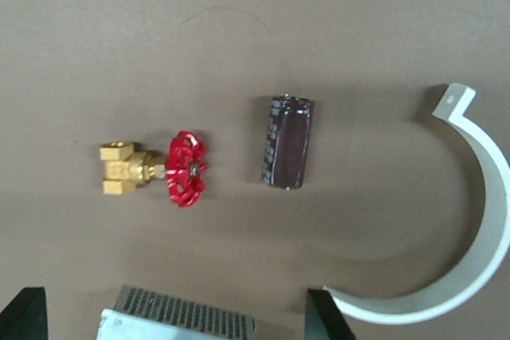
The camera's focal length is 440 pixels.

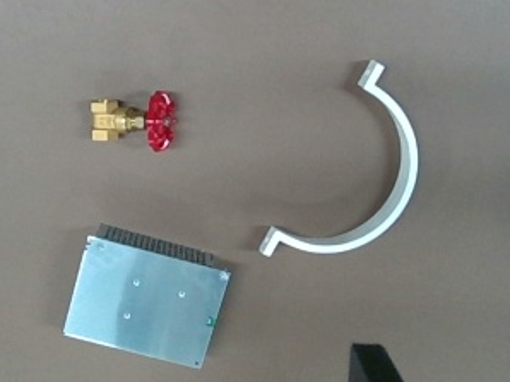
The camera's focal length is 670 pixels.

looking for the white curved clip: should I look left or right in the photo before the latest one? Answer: right
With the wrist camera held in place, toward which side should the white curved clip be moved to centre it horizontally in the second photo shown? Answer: left
